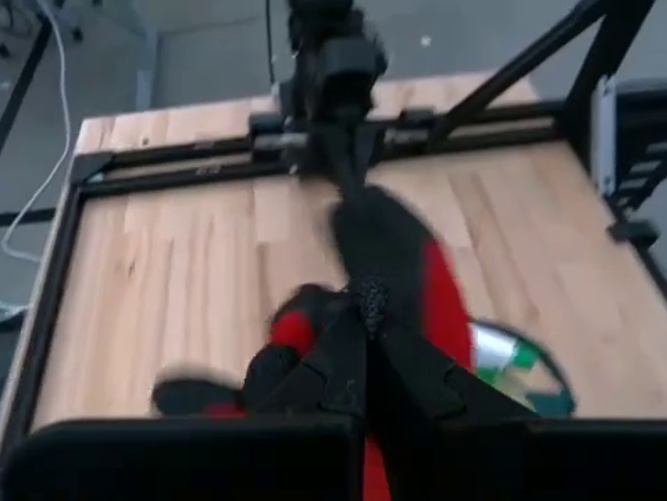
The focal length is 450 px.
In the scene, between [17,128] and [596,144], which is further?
[17,128]

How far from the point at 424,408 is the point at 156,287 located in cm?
55.6

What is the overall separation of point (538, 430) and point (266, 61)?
248.6 centimetres

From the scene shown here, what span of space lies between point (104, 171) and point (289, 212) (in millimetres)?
290

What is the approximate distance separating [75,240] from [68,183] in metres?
0.095

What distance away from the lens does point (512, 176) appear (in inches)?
25.56

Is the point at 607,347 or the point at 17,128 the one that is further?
the point at 17,128

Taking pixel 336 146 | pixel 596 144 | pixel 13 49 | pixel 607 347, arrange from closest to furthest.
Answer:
pixel 336 146, pixel 607 347, pixel 596 144, pixel 13 49

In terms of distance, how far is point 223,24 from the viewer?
8.244ft

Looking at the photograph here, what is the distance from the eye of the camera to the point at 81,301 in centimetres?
55.6

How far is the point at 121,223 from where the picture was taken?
626 millimetres

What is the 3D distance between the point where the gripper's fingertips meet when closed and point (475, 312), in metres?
0.453

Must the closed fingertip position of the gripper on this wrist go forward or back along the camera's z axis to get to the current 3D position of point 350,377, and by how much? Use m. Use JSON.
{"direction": "back", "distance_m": 0.039}

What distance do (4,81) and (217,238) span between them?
8.026 ft

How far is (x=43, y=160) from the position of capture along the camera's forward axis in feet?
6.389

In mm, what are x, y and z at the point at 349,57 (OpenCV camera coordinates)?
(14, -166, 387)

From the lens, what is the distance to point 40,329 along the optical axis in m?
0.527

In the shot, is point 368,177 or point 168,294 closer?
point 168,294

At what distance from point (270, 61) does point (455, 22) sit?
3.383 ft

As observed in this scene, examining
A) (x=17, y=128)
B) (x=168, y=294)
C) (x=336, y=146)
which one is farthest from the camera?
(x=17, y=128)

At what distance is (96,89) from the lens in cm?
220.9

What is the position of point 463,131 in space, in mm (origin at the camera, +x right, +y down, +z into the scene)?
(198, -181, 689)

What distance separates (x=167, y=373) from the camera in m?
0.500

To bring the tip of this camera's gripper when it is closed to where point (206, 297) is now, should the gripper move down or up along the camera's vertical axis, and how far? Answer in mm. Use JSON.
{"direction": "down", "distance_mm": 38}

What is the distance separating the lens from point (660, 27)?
2362 mm

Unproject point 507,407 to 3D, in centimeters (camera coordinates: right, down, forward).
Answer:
(2.4, 2.1, 6.1)

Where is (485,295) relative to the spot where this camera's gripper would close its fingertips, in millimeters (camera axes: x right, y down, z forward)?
(174, 34, 433)
